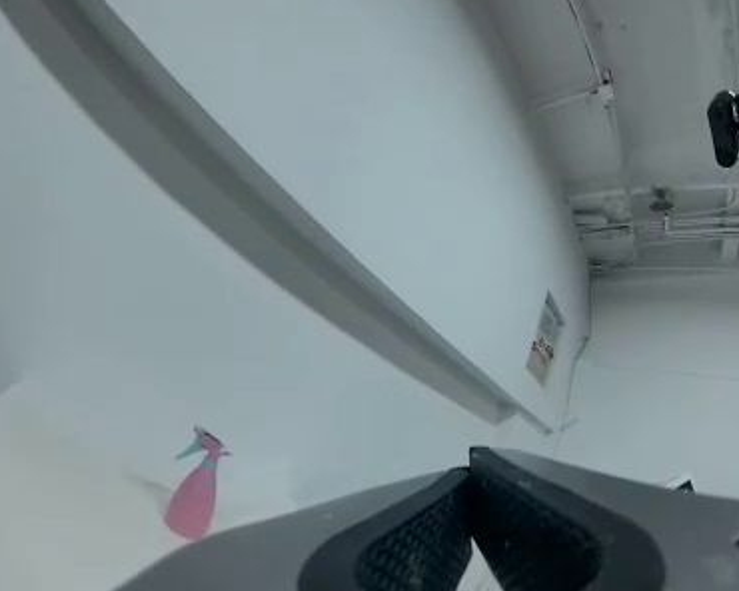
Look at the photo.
1. What's the distance to the spot at pixel (698, 458) from the camera position, in cm? Round it.
~100 cm.
2. What's the distance to the spot at pixel (568, 212) from the camera position, in cm? Round it.
~185 cm.
3. What's the distance to the spot at pixel (436, 286) from the camera position, in cm? Round it.
~101 cm.
